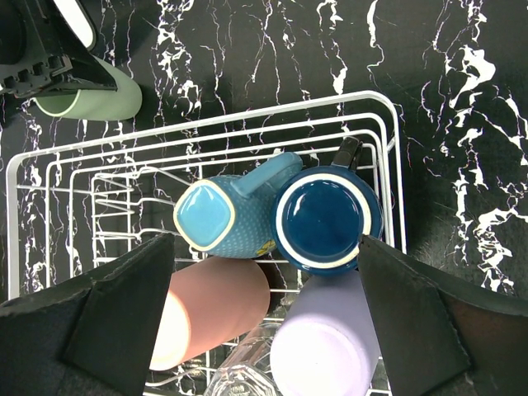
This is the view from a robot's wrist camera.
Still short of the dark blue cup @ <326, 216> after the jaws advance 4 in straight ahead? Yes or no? no
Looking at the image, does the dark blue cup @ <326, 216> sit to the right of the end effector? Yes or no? yes
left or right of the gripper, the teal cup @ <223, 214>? left
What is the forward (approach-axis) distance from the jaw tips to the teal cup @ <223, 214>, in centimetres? 6.7
